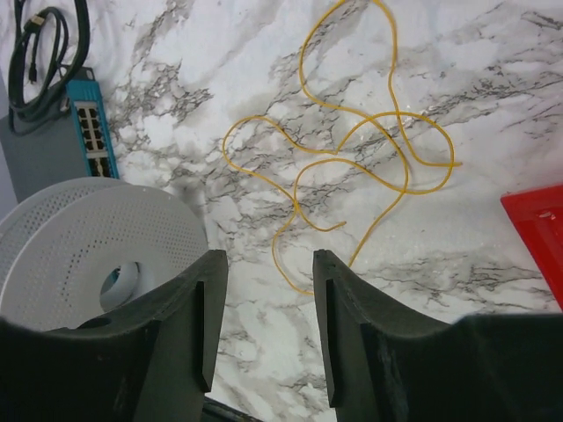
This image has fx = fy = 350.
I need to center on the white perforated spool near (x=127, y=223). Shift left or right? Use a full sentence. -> The white perforated spool near (x=127, y=223) is positioned to the gripper's left.
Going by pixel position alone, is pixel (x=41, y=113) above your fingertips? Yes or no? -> Yes.
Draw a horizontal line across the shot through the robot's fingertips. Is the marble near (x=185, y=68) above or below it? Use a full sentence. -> The marble near (x=185, y=68) appears above the robot's fingertips in the shot.
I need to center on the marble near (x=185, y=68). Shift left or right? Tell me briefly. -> The marble near (x=185, y=68) is positioned to the gripper's left.
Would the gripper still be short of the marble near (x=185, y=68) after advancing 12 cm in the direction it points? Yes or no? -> yes
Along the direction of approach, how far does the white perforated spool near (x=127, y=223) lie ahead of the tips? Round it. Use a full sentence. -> Counting only the direction the gripper points, the white perforated spool near (x=127, y=223) is ahead of the jaw tips by 11 cm.
